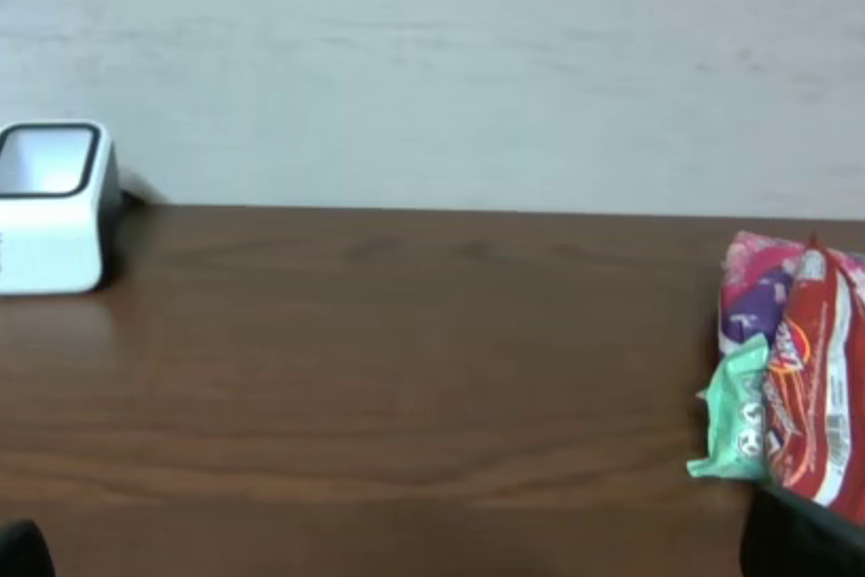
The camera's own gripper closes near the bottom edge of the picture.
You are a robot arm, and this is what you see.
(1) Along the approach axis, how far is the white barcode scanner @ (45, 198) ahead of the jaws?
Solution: 36.2 centimetres
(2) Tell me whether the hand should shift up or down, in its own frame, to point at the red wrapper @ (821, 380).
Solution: down
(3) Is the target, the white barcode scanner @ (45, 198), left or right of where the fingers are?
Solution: left
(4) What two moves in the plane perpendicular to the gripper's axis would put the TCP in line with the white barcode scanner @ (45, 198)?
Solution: left by 21.7 centimetres; down by 4.6 centimetres
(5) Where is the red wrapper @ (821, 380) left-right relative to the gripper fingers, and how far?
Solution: right by 20.0 centimetres
